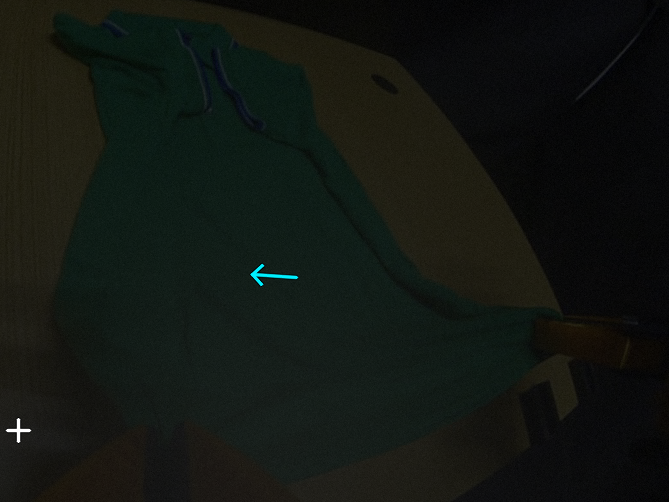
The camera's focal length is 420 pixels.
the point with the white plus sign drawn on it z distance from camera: 5.6 inches
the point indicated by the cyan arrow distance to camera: 10.1 inches
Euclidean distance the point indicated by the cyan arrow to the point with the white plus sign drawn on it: 6.8 inches
